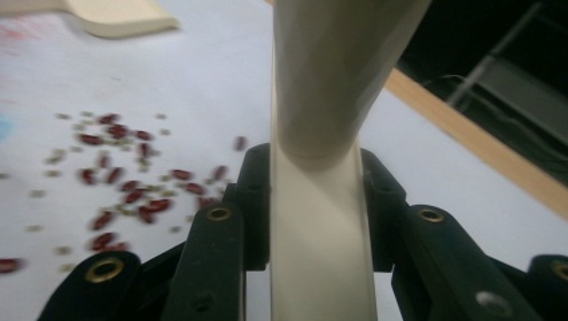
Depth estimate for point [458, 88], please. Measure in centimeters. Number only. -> 145.3
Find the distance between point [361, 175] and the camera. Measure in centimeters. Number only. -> 9.0
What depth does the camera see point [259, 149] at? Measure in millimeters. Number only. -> 107
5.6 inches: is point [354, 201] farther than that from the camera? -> No
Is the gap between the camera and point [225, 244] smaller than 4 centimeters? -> No
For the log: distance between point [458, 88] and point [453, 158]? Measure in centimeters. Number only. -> 136.3
